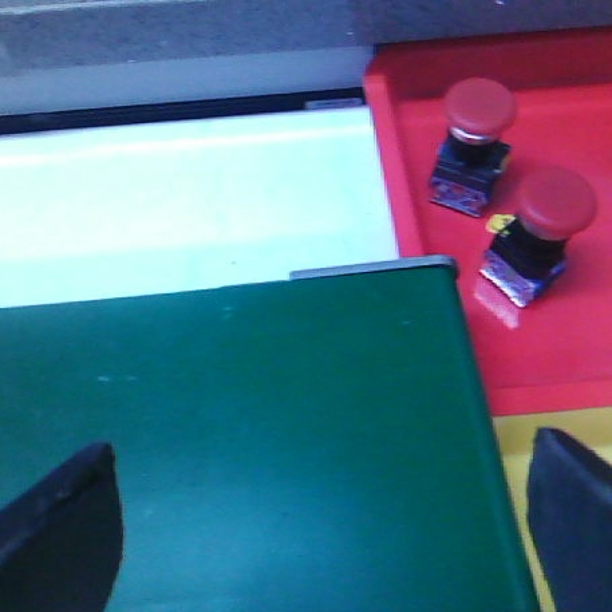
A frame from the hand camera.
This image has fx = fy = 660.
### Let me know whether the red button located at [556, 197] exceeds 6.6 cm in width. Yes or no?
No.

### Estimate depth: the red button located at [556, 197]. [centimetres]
Depth: 31.2 cm.

